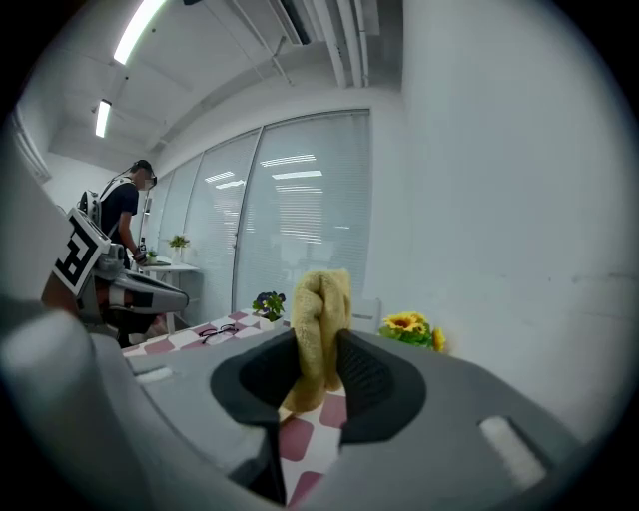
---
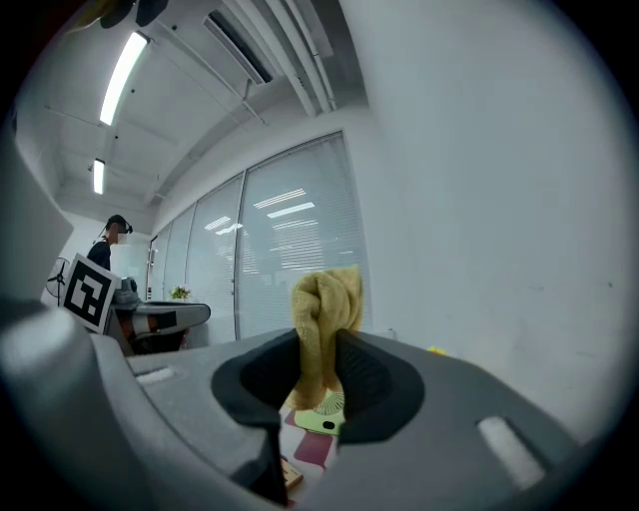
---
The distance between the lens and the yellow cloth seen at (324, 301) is 3.9in.
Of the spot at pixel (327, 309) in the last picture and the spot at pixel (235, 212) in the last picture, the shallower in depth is the spot at pixel (327, 309) in the last picture.
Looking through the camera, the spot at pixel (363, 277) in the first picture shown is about 36.4in away.
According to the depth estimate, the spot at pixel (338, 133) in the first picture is 41.0in from the camera.
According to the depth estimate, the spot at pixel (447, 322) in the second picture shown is 14.9in from the camera.
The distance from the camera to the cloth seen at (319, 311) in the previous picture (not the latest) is 3.9in.
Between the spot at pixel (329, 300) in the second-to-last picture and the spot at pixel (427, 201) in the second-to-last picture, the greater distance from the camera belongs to the spot at pixel (427, 201) in the second-to-last picture.
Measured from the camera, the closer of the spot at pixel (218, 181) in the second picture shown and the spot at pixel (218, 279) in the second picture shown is the spot at pixel (218, 279) in the second picture shown.
